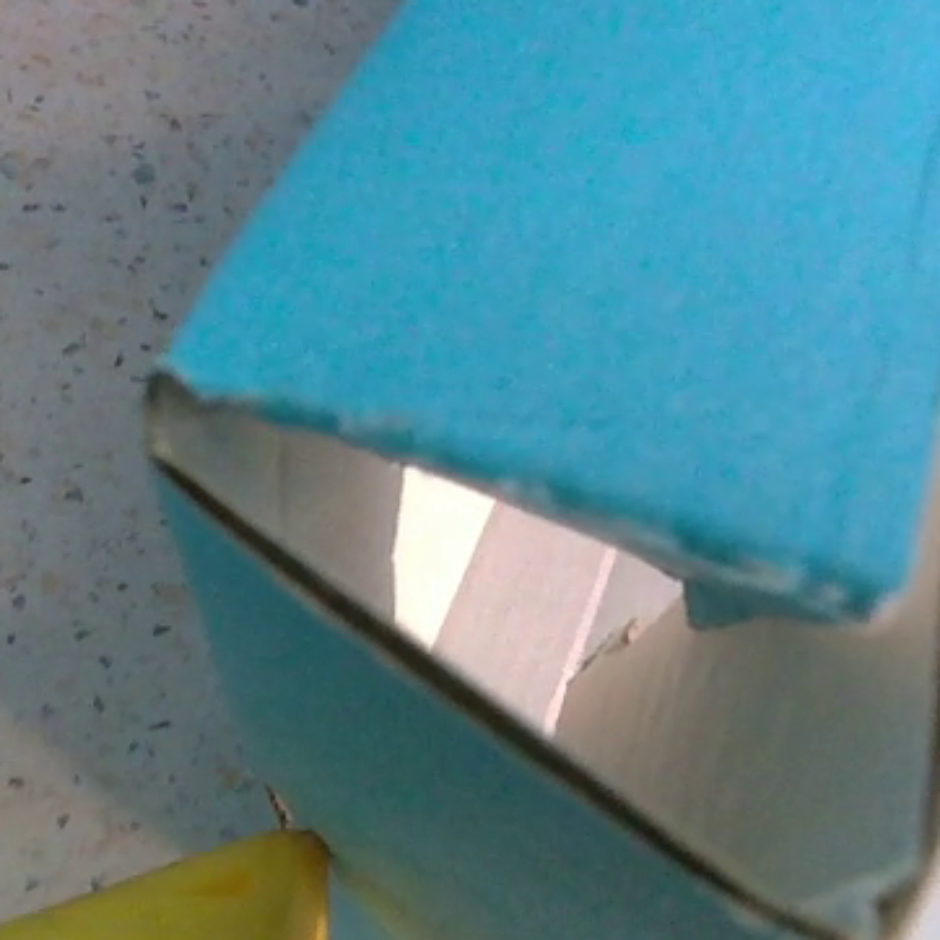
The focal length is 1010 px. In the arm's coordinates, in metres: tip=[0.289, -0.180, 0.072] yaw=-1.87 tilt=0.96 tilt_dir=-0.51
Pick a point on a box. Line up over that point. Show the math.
Box: at (629, 206)
Where the gripper would land: (434, 889)
Gap right in the picture ~ -0.012 m (as if seen from straight overhead; perspective puts the point's pixel right of the landing spot)
Gap up in the picture ~ 0.018 m
Picture right, in the arm's axes = (cos(yaw), sin(yaw)) = (cos(-1.87), sin(-1.87)) = (-0.295, -0.956)
Picture up, in the arm's axes = (-sin(yaw), cos(yaw)) = (0.956, -0.295)
Move = gap right * picture right + gap up * picture up = -0.012 * (-0.295, -0.956) + 0.018 * (0.956, -0.295) = (0.021, 0.006) m
Goal = tip + move = (0.289, -0.180) + (0.021, 0.006) = (0.310, -0.174) m
Length of the move = sqrt(0.021**2 + 0.006**2) = 0.022 m
Already lined up (within 0.02 m)? 0.022 >= 0.02, so no
